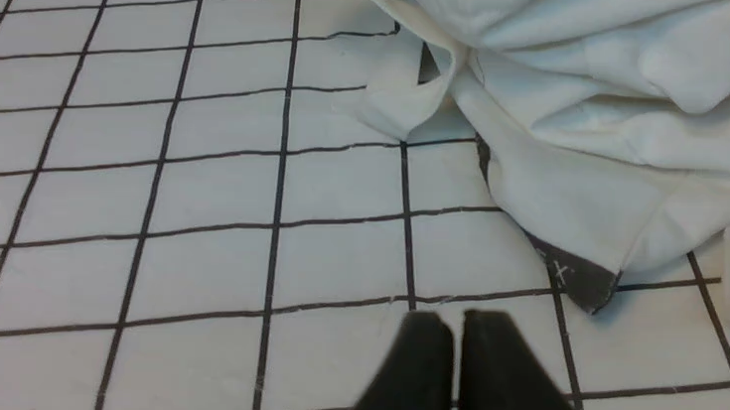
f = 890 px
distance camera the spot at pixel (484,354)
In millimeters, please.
Depth: 101 mm.
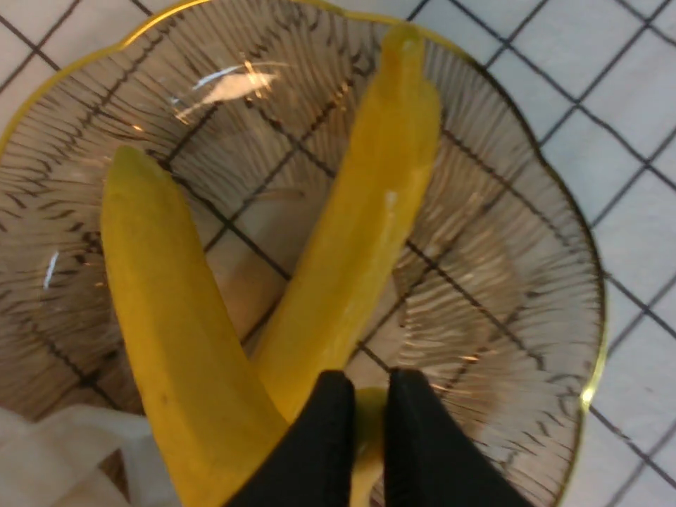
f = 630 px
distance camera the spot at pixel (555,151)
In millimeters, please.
Depth: 280 mm.
